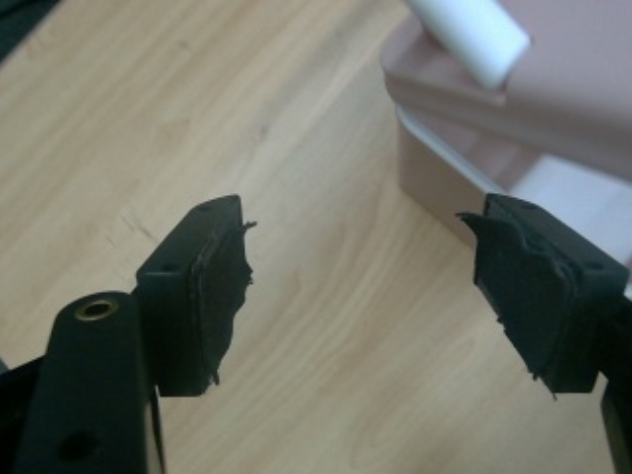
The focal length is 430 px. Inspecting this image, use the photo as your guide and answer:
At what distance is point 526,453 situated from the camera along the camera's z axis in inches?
11.39

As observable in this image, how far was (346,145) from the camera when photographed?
0.342 m

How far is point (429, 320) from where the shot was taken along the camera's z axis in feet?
1.023

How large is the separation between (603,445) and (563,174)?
0.655ft

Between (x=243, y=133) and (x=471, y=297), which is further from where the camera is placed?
(x=243, y=133)

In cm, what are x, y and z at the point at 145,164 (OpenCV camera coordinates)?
(-14.4, -6.1, 36.7)

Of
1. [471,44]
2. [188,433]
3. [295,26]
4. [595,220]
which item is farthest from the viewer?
[295,26]

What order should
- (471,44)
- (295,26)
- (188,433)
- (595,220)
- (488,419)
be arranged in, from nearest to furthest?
1. (471,44)
2. (595,220)
3. (488,419)
4. (188,433)
5. (295,26)

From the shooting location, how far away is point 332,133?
0.345m

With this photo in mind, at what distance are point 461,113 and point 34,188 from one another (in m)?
0.374

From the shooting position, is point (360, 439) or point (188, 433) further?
point (188, 433)

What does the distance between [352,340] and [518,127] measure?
0.709ft

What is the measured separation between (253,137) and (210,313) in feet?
0.952

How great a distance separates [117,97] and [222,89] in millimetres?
96

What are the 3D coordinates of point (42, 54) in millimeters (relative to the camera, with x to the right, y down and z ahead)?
(-253, -169, 402)

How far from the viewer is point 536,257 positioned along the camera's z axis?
0.085 m

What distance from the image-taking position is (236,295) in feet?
0.320

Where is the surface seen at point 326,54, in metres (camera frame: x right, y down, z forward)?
(0.010, -0.153, 0.357)

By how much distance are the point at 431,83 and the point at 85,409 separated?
0.152 metres

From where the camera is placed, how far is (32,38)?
40.6 centimetres

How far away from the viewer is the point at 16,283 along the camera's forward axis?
37.0cm

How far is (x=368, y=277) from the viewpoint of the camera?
324mm
